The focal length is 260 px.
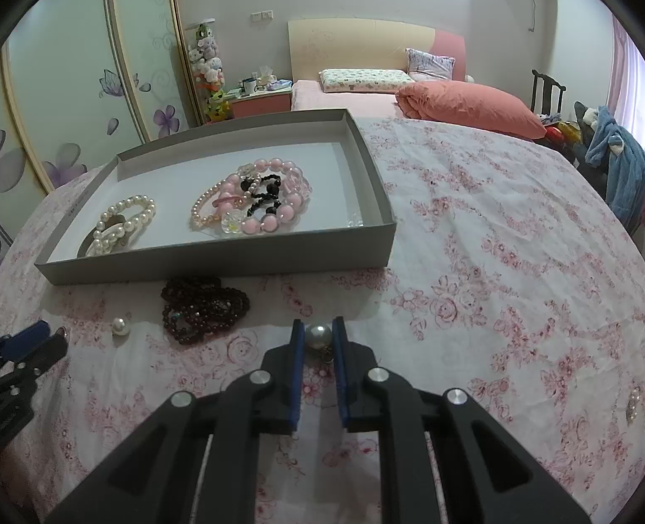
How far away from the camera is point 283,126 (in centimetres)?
26.6

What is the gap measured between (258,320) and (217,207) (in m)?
0.113

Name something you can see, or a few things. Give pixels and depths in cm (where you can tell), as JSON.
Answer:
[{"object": "loose pearl earring", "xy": [119, 326], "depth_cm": 12.1}, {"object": "grey tray", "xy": [219, 264], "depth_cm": 13.9}, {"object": "dark bead bracelet", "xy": [204, 308]}]

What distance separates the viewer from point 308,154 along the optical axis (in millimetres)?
247

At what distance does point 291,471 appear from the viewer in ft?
0.275

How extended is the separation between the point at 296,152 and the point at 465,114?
3.290 feet

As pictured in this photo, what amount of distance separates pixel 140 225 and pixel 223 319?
0.447 feet

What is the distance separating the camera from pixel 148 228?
7.51 inches

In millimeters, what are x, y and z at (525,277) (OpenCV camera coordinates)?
(146, 10, 142)

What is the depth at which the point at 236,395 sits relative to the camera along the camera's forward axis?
64mm

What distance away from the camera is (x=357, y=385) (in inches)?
2.86

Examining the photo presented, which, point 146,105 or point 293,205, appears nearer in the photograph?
point 293,205

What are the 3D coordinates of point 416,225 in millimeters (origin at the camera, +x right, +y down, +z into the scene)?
(69, -26, 177)

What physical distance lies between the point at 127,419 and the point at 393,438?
0.140 m

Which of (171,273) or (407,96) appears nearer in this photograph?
(171,273)

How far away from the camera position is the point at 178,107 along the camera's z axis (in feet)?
4.920

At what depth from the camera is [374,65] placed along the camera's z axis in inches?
62.31

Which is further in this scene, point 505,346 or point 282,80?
point 282,80
